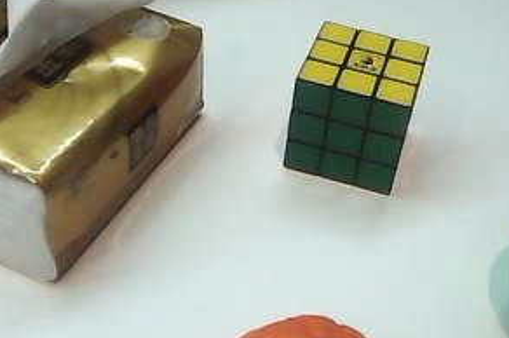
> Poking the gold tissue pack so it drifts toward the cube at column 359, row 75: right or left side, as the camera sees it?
Left.
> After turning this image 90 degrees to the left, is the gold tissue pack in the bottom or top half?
Bottom.
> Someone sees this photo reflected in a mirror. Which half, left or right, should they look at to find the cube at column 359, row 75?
Left.
